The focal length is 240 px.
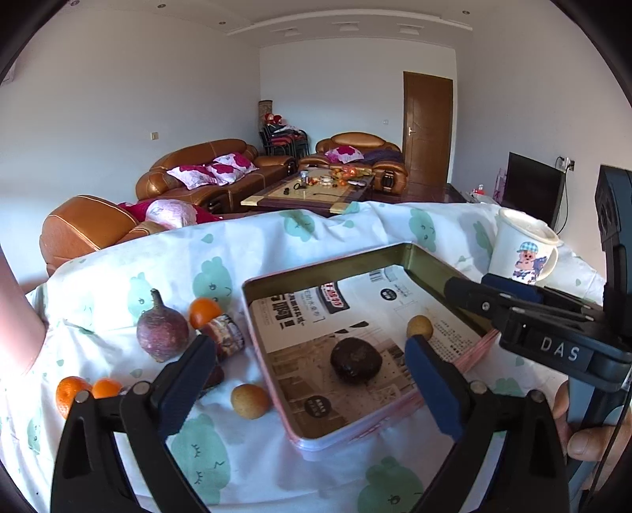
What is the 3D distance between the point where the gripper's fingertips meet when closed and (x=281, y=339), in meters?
0.086

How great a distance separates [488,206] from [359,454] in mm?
465

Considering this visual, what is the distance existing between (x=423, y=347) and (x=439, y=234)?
27.4cm

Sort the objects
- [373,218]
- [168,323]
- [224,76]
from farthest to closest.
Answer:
[224,76] → [373,218] → [168,323]

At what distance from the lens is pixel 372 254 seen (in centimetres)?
26.1

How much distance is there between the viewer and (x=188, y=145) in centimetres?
251.4

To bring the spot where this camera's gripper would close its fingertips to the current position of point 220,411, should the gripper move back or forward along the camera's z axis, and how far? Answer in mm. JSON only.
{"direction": "forward", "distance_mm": 19}

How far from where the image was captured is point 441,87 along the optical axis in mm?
2800

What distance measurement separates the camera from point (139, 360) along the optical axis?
180 millimetres

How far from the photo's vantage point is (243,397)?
0.479 feet

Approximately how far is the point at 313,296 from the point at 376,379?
108mm

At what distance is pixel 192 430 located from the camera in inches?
5.21

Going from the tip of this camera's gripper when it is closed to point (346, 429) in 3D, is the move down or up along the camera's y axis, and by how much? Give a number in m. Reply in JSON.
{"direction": "down", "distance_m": 0.045}

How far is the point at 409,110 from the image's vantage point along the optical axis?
3.245 meters

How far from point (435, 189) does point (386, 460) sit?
14.830 feet

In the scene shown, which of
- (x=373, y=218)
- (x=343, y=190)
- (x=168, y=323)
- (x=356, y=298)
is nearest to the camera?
(x=168, y=323)

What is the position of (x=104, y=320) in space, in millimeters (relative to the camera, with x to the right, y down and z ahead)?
(-250, 61, 211)

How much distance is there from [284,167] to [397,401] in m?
3.476

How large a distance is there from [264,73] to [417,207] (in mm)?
4889

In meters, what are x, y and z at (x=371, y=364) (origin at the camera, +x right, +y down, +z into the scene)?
(0.047, 0.071, 0.167)

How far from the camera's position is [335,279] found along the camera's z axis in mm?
260

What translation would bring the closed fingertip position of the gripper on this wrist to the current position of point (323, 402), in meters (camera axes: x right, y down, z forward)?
(0.011, 0.063, 0.028)

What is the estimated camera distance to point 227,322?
189mm

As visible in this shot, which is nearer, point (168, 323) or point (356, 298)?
point (168, 323)

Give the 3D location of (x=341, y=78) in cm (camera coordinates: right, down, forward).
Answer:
(57.8, -334.9, 321.2)

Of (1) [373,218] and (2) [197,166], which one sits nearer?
(1) [373,218]

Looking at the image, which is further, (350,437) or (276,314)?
(276,314)
